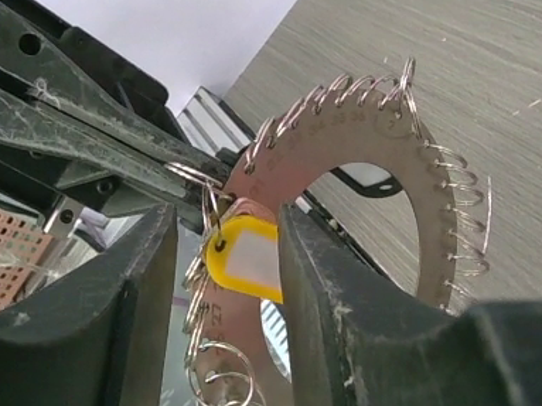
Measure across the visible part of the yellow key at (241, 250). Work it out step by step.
Physical size ~ 2.2 cm
Edge pixels: (238, 215), (245, 293)
Size in pixels = sqrt((245 - 238)**2 + (293 - 215)**2) = 78 px
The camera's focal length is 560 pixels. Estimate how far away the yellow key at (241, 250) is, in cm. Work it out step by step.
Depth = focal length * physical size / size in pixels = 560 * 2.2 / 78 = 15.8 cm
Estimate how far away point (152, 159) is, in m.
0.172
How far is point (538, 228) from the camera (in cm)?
43.5
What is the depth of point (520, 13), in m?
0.527
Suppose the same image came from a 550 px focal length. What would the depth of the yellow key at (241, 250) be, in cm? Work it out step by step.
Depth = focal length * physical size / size in pixels = 550 * 2.2 / 78 = 15.5 cm
